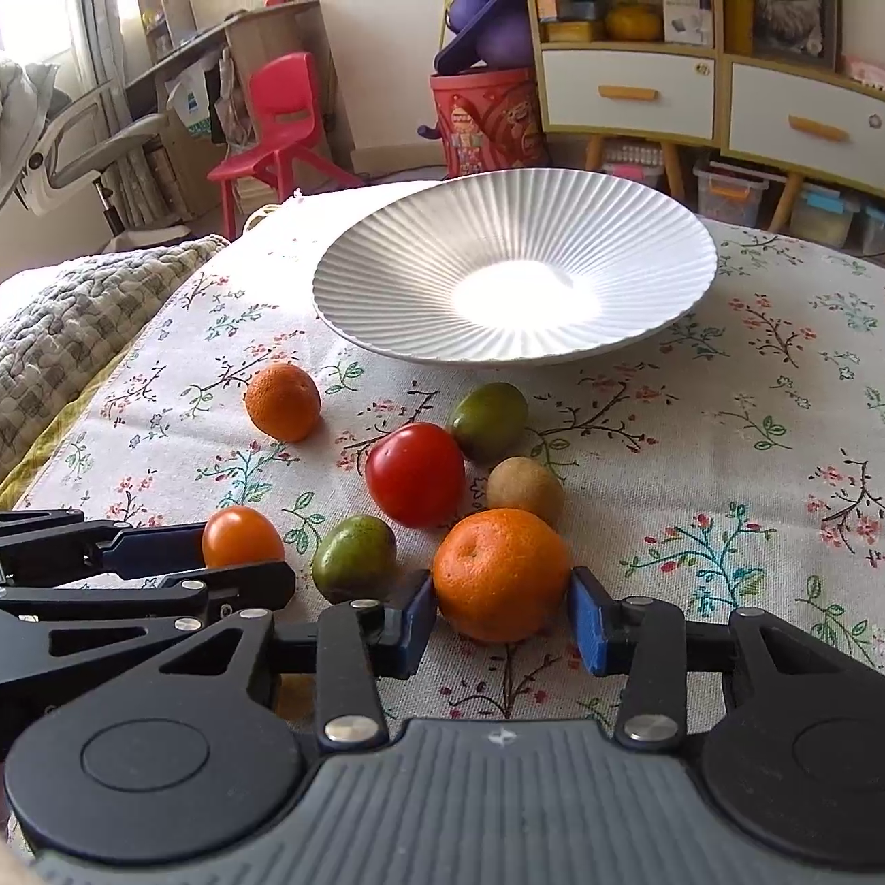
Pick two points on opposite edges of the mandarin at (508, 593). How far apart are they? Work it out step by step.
Actual size ≈ 3.9 cm
Endpoints: (481, 511), (524, 640)
Apparent size = sqrt((524 - 481)^2 + (640 - 511)^2) = 136 px
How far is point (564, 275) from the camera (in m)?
0.275
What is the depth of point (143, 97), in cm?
117.0
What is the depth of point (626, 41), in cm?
75.7
